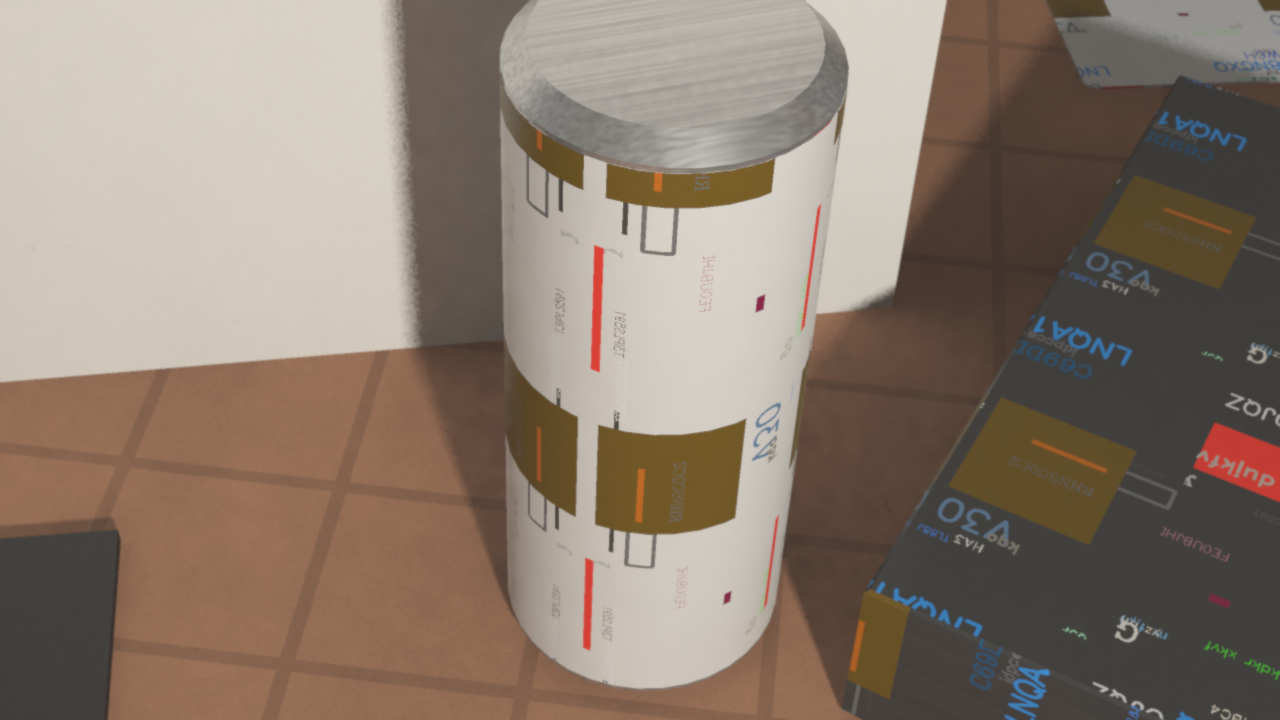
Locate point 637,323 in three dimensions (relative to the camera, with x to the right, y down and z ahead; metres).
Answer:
(0.000, -0.006, 0.295)

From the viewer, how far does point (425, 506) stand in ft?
1.304

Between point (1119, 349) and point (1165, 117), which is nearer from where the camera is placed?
point (1119, 349)

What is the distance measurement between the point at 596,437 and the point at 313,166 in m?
0.109

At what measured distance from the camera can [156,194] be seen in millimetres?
389

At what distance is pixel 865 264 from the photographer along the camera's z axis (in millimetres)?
435

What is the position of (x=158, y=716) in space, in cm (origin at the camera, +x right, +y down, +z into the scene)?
(-9.0, 6.6, 35.8)

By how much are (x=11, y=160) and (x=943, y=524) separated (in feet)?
0.635

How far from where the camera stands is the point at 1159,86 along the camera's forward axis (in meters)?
0.511

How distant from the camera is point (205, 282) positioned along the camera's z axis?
407 mm

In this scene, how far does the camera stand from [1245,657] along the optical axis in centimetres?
33.2

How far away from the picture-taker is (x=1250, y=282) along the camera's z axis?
40.1 cm

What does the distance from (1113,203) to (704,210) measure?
168 millimetres

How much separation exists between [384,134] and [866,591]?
135 millimetres

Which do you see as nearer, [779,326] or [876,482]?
[779,326]

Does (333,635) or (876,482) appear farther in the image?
(876,482)

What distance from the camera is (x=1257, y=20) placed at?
534mm
